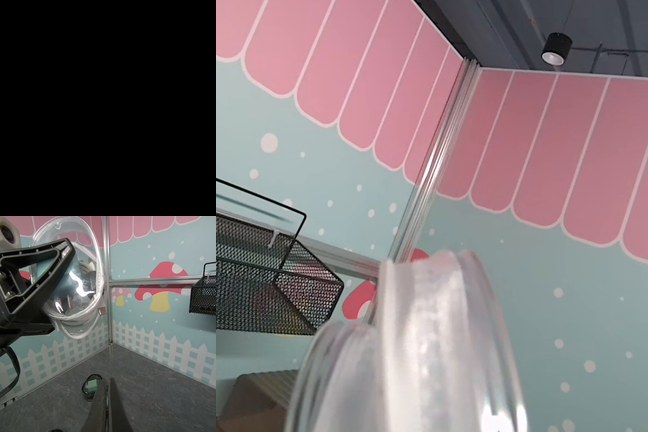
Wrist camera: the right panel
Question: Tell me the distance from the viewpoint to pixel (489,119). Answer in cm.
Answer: 96.7

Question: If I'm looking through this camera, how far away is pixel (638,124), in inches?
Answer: 31.4

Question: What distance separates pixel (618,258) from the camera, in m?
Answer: 0.760

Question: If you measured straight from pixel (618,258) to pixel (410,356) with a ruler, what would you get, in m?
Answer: 0.754

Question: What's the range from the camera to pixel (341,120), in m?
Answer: 0.772

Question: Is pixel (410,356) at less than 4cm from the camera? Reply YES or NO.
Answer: NO.

